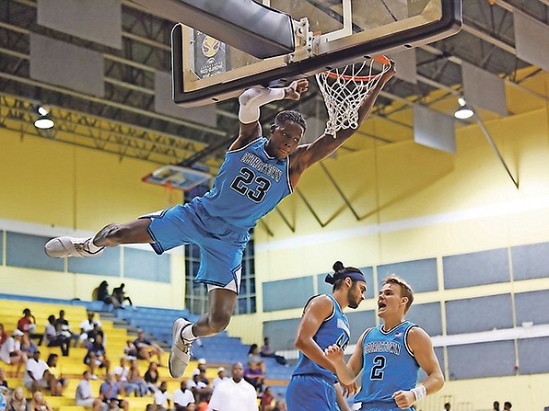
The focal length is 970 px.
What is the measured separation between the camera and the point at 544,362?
2512 centimetres

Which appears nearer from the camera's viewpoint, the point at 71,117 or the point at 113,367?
the point at 113,367

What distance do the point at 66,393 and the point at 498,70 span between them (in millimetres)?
14608

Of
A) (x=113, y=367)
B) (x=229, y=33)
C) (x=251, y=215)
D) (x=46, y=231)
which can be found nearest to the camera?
(x=229, y=33)

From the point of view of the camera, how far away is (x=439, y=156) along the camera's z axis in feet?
91.8

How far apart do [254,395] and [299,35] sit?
9628 millimetres

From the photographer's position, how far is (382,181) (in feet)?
96.1

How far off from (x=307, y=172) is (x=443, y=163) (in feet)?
16.1

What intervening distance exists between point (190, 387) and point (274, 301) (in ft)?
34.7

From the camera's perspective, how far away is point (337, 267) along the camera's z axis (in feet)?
29.2

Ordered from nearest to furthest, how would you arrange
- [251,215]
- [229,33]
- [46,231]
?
1. [229,33]
2. [251,215]
3. [46,231]

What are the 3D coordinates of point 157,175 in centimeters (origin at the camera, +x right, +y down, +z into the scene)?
(-326, -85, 2717)

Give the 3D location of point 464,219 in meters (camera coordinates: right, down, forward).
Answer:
(5.34, 0.39, 27.17)

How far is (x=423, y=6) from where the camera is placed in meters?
6.59

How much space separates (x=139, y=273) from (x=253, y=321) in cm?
412

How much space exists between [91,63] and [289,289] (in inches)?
476

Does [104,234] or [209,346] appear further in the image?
[209,346]

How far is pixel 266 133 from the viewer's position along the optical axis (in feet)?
97.7

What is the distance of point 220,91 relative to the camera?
7.63m

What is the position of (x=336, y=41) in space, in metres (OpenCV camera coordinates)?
(0.46, -1.20, 7.10)

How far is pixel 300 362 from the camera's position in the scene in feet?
27.9

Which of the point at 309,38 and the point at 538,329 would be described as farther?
the point at 538,329

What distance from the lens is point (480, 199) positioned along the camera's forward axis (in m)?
27.0
